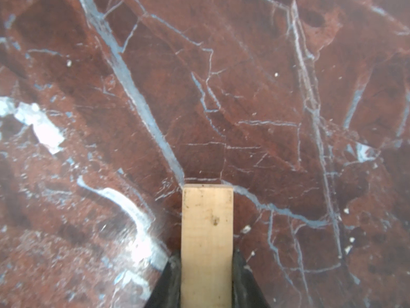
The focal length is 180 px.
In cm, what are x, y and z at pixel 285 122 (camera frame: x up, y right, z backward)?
(1.7, 4.6, -10.4)

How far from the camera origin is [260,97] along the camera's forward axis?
0.104m

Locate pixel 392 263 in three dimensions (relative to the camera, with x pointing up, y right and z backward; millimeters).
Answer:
(-59, 108, -103)

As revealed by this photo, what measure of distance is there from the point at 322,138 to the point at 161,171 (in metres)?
0.094

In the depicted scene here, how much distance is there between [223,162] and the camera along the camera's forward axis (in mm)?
102

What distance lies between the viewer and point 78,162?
99 mm

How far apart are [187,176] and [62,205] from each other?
70 mm

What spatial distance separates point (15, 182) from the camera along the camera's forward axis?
0.322 ft

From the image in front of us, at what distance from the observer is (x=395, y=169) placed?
10.5 cm

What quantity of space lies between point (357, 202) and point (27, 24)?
211mm

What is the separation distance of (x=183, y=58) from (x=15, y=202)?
0.120 meters

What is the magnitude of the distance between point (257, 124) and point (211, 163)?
0.111 feet

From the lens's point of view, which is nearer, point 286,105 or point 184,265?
point 184,265

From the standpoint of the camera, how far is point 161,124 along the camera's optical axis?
0.333 ft

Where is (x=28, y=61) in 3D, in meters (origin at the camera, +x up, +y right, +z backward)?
(0.049, -0.099, -0.100)

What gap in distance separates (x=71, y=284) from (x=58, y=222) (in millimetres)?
32

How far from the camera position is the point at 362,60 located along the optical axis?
10.6cm

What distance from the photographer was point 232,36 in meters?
0.104

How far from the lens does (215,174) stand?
0.333ft
